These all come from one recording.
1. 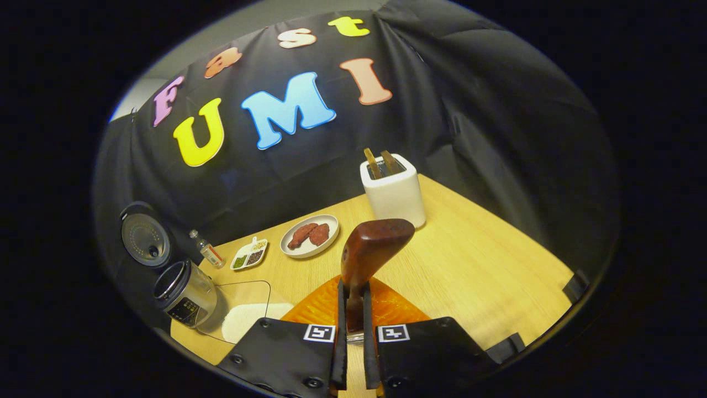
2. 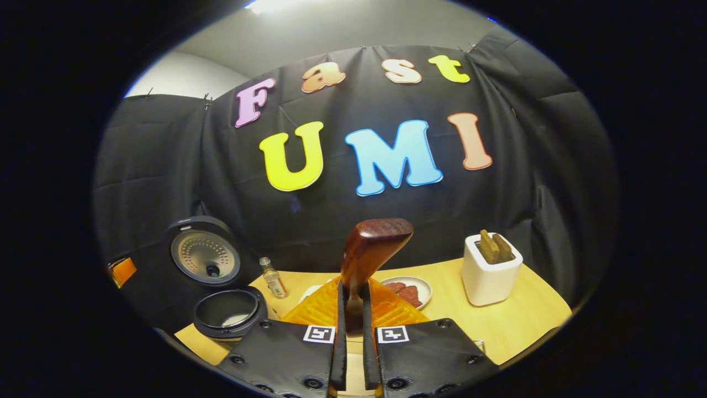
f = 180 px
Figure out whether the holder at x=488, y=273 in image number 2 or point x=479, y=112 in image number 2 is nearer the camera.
The holder at x=488, y=273 in image number 2
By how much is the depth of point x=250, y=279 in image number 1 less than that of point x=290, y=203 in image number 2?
38.4 cm
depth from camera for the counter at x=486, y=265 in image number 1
23.6 cm
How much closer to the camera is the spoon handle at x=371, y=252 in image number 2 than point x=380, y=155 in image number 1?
72.2 cm
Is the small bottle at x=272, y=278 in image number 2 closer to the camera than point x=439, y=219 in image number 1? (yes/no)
No
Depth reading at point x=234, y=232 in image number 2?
86.2 cm
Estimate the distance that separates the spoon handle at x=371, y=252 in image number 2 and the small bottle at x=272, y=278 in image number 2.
63.2 cm
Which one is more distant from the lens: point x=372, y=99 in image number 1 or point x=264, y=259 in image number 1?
Point x=372, y=99 in image number 1
